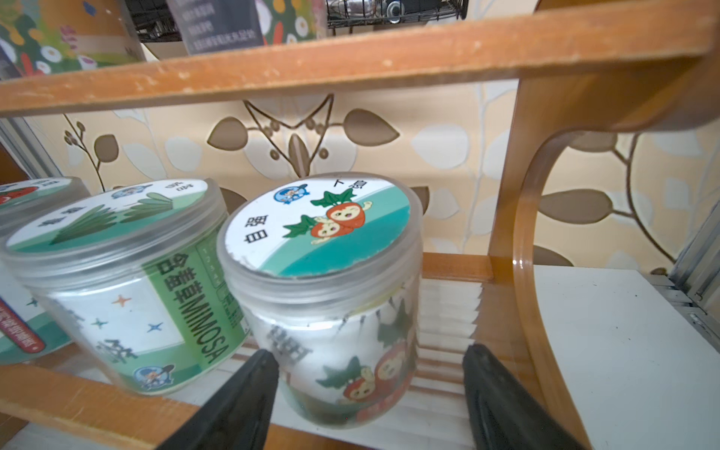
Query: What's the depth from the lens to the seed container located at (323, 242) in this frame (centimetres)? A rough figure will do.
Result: 9
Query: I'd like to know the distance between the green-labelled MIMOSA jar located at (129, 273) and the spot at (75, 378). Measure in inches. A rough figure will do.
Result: 4
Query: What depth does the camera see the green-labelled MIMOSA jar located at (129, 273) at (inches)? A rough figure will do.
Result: 4
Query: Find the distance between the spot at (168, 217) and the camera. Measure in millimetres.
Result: 111
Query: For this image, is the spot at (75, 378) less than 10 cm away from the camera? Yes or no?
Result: No
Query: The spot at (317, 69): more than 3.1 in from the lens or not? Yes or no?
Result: No
